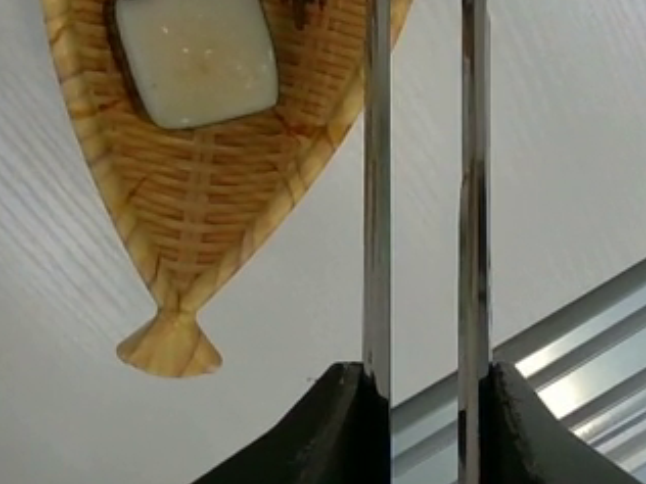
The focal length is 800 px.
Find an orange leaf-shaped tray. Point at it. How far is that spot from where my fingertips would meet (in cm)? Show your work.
Where the fingertips would meet: pixel (422, 382), depth ≈ 14.9 cm
Orange leaf-shaped tray: pixel (199, 197), depth ≈ 26.0 cm
Forward = object depth - fingertip depth = 26.0 - 14.9 = 11.1 cm
Right of the fingertips ≈ -7.2 cm
Down from the fingertips ≈ -4.6 cm
Distance = sqrt(forward^2 + right^2 + down^2) = sqrt(11.1^2 + (-7.2)^2 + (-4.6)^2) = 14.0 cm
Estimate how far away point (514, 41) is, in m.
0.282
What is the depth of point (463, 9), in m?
0.274
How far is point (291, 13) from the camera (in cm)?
25.3
